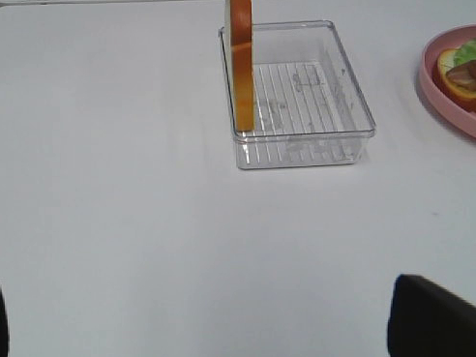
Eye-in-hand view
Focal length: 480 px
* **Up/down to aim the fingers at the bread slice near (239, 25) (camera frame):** up
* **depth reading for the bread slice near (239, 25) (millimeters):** 435
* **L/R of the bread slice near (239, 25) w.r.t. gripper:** right
